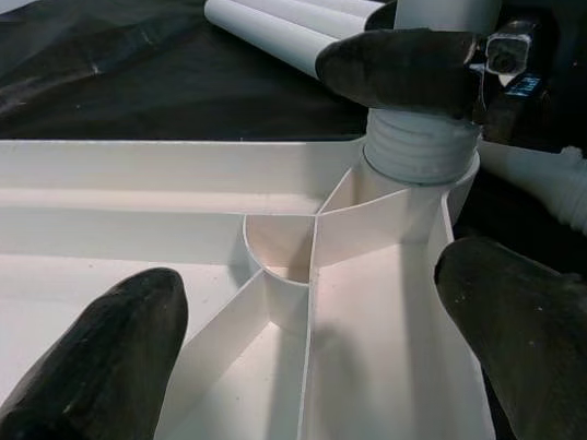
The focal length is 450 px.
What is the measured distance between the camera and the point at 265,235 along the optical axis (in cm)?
19.1

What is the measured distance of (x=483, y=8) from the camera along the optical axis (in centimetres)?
15.2

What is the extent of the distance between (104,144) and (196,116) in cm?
9.6

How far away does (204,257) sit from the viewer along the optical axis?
0.20 meters

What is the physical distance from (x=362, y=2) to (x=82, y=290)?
28.6 centimetres

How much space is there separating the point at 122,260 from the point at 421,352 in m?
0.14

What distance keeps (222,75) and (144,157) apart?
0.471 ft

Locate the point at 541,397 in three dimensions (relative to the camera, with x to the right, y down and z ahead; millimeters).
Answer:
(39, 28, 71)

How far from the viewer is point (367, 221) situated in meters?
0.19

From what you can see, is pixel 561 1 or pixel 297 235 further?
pixel 297 235

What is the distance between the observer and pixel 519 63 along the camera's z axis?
133 millimetres

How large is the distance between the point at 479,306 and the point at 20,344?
0.570ft

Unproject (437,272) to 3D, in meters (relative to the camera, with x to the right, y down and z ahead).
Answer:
(0.034, 0.012, 0.105)

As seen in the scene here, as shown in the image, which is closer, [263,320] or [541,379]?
[541,379]

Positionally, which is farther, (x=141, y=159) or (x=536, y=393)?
(x=141, y=159)

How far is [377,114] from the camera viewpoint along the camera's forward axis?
18.7 centimetres

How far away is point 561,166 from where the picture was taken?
20.3 centimetres

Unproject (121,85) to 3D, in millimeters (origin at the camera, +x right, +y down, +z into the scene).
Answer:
(-127, -100, 325)

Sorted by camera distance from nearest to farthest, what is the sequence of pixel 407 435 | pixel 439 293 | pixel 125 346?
pixel 125 346 → pixel 439 293 → pixel 407 435

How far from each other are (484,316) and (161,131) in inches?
9.77

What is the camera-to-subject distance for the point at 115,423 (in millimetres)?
63

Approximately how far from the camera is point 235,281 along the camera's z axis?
197 millimetres

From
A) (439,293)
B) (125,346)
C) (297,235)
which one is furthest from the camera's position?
(297,235)
